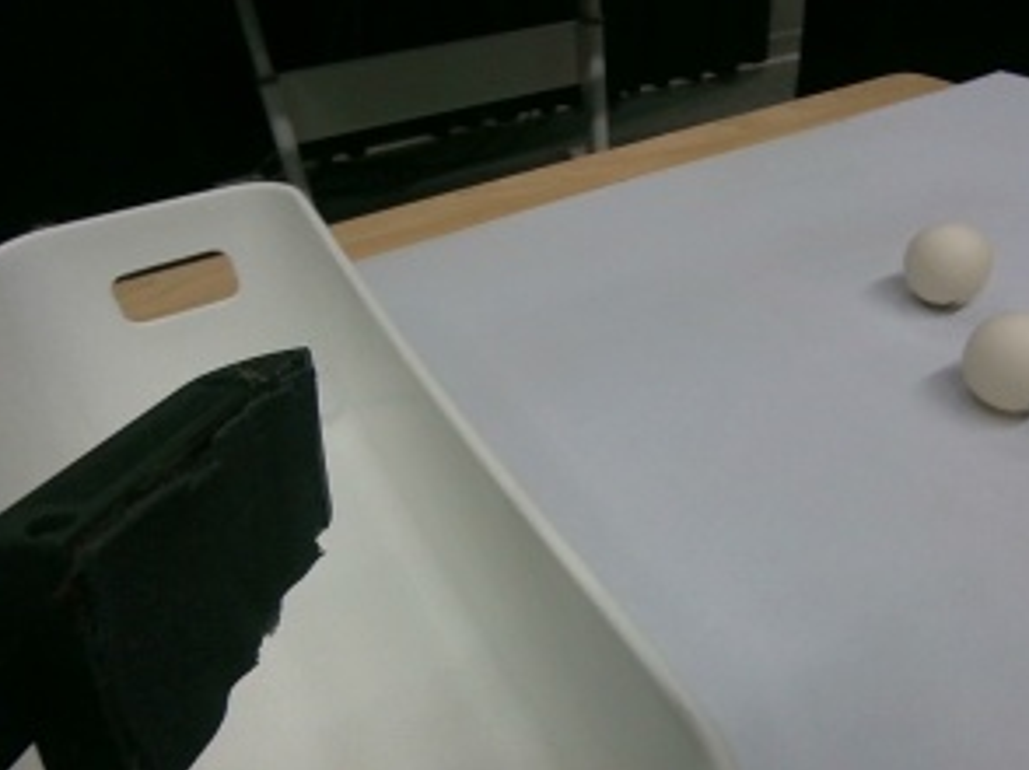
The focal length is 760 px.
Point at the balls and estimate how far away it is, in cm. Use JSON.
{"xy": [950, 260], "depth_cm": 35.2}
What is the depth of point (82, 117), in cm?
149.3
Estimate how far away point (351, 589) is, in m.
0.246
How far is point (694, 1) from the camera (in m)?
2.560
